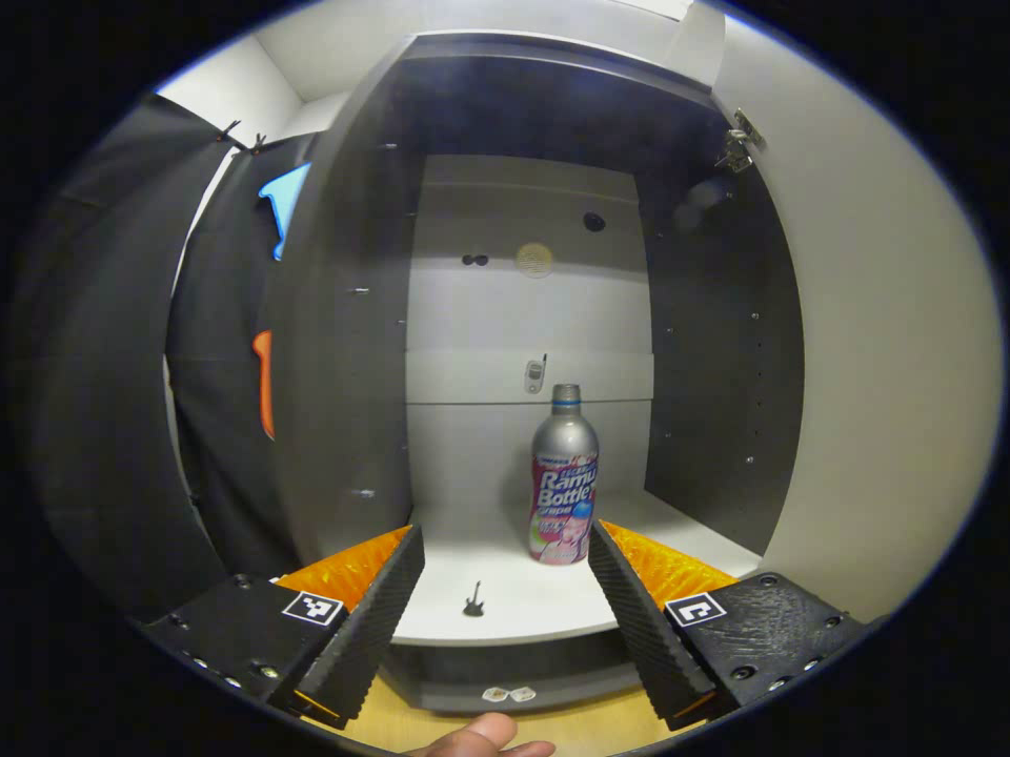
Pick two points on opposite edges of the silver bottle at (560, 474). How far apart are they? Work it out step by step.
Real size ≈ 5.3 cm
Edges: (532, 473), (596, 476)
Size in pixels = √((596 - 532)² + (476 - 473)²) = 64 px
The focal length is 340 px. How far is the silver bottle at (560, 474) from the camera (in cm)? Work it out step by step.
Depth = focal length · real size / size in pixels = 340 · 5.3 / 64 = 28.2 cm
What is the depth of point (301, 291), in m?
0.13
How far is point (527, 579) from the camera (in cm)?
24.0
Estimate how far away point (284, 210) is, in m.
0.53
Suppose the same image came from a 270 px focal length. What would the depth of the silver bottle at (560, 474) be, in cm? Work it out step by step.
Depth = focal length · real size / size in pixels = 270 · 5.3 / 64 = 22.4 cm
